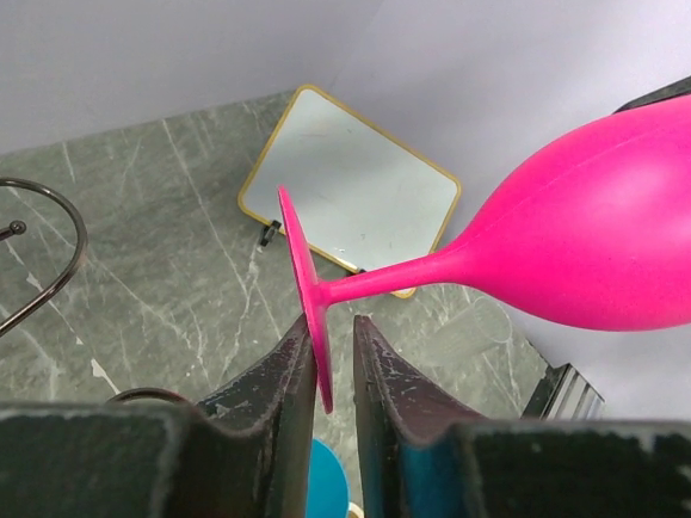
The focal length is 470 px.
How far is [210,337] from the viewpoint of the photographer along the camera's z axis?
55.4 cm

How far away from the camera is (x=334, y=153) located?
0.69m

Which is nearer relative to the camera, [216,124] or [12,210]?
[12,210]

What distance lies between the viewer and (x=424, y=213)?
2.404 ft

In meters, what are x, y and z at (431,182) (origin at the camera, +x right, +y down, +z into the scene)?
(0.135, -0.121, 0.737)

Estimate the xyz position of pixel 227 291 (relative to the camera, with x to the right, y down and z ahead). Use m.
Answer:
(-0.152, 0.042, 0.598)

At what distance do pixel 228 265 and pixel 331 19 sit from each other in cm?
45.4

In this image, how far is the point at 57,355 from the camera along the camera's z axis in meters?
0.46

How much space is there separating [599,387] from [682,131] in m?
0.86

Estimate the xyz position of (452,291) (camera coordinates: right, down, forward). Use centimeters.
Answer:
(18.8, 5.8, 82.2)

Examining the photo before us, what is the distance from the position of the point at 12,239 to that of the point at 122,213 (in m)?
0.12

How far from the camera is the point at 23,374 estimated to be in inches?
17.25

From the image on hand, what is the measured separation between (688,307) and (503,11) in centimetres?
70.0

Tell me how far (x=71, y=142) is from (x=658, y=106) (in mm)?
647

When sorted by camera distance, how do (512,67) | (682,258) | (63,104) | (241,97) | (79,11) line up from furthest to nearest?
(241,97) → (512,67) → (63,104) → (79,11) → (682,258)

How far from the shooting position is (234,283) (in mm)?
609

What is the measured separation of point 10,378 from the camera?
43.1 centimetres

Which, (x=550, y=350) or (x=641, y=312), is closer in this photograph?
(x=641, y=312)

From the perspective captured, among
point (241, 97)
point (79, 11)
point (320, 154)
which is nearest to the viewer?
point (79, 11)

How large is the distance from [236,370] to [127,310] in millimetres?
141

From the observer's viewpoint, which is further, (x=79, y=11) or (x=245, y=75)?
(x=245, y=75)

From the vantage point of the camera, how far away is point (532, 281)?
0.15 metres

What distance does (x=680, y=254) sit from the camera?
13.5 centimetres
